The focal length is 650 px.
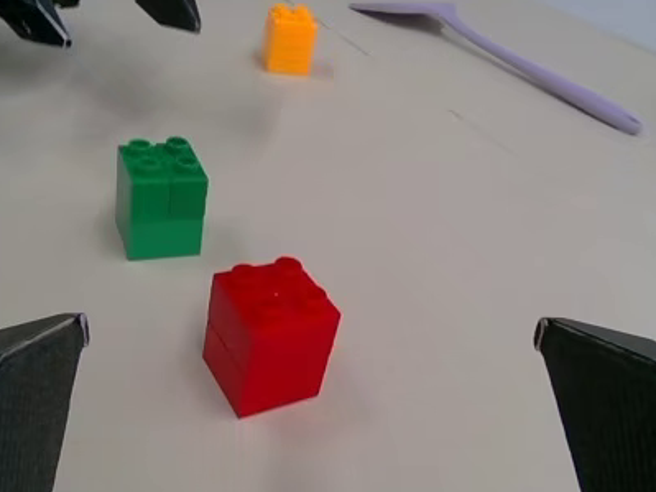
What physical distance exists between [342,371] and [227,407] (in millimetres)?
46

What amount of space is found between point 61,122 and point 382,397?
0.23 metres

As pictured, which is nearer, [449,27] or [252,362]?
[252,362]

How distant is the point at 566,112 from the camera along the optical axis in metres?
0.52

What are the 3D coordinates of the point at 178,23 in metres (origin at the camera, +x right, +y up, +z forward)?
(-0.084, 0.124, 0.366)

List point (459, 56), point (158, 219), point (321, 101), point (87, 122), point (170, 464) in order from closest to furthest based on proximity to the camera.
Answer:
point (170, 464) → point (158, 219) → point (87, 122) → point (321, 101) → point (459, 56)

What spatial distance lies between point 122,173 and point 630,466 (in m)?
0.22

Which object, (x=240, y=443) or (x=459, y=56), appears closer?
(x=240, y=443)

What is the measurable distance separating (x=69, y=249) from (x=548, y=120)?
14.74 inches

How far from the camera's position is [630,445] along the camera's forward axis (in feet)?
0.26

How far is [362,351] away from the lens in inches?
9.52

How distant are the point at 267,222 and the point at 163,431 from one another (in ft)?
0.43

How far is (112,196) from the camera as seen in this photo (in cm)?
29.1

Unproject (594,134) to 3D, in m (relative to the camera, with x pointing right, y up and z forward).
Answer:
(0.194, 0.081, 0.497)

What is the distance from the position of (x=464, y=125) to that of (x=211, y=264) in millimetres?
255

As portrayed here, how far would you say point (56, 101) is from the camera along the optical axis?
1.167 ft

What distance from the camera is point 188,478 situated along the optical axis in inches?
7.12

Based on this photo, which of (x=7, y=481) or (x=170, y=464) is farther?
(x=170, y=464)

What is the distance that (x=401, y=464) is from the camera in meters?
0.20

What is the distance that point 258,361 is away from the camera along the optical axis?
0.634 ft

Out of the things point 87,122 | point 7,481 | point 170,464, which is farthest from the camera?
point 87,122

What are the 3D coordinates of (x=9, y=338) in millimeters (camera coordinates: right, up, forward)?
(-40, -11, 77)

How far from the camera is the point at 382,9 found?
65.0cm
